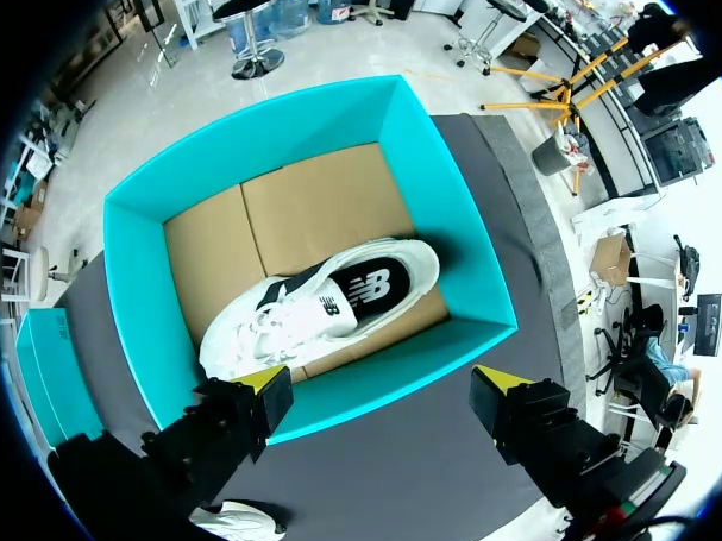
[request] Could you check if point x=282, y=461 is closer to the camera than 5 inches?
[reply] no
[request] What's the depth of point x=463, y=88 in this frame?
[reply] 51.9 inches
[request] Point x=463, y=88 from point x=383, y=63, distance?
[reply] 23.0 inches
